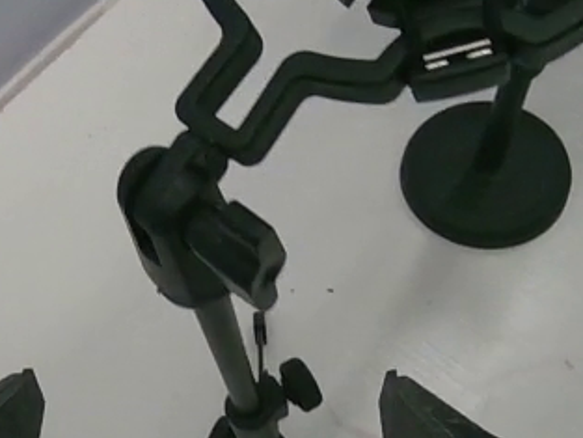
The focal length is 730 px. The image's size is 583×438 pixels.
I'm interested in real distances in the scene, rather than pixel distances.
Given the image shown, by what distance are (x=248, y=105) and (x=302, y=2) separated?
0.356ft

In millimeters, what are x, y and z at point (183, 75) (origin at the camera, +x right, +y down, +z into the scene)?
(-83, -108, 570)

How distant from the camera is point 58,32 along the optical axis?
1.976 feet

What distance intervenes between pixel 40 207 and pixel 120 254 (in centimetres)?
7.4

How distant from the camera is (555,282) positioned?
0.467 m

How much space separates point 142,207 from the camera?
13.6 centimetres

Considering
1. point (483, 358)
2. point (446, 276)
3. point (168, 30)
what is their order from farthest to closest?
point (168, 30) → point (446, 276) → point (483, 358)

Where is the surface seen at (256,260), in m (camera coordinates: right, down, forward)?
(-0.007, 0.008, 0.135)

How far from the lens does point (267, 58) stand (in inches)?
22.60

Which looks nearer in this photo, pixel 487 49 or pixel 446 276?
pixel 487 49

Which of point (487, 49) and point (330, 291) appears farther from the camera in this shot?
point (330, 291)

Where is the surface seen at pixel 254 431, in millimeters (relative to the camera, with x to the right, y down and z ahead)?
(-15, 83, 278)

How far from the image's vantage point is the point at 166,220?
0.442 ft

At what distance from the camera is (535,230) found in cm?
48.1

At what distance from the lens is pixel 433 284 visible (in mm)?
470

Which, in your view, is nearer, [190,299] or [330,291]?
[190,299]

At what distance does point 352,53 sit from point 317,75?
447 mm

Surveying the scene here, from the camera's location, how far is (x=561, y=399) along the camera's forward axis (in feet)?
1.405

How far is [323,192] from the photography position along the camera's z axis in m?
0.509

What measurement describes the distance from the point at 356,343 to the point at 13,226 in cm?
25.4

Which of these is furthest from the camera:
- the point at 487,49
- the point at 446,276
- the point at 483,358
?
the point at 446,276

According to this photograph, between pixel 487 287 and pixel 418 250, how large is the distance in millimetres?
49
